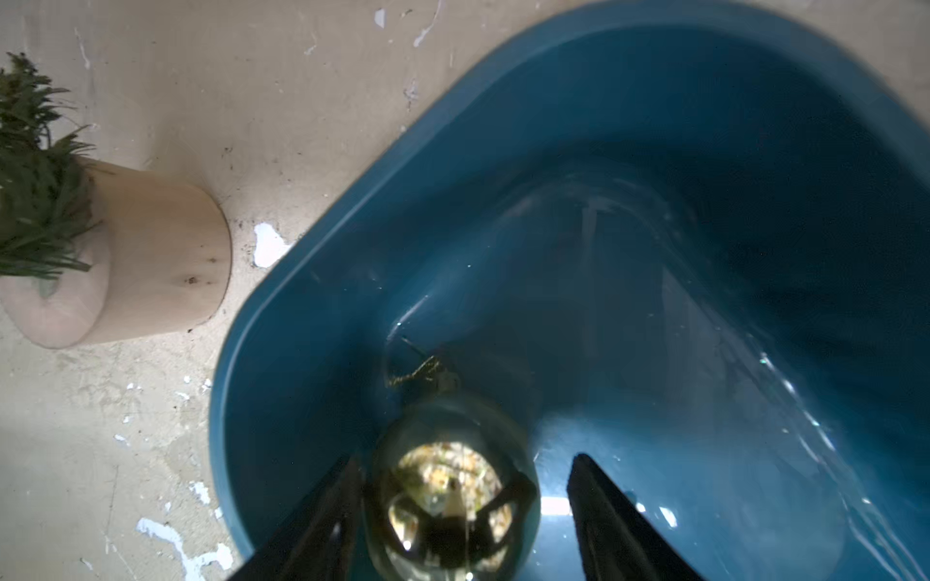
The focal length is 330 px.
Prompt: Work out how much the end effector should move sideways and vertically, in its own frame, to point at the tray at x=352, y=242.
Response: The alignment correction needed for the tray at x=352, y=242 in the gripper's own frame is 3.0 cm to the left and 6.0 cm up.

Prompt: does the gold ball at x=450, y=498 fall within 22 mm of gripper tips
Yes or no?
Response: yes

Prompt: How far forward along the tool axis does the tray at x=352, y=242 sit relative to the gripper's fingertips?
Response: Around 1.9 cm forward.

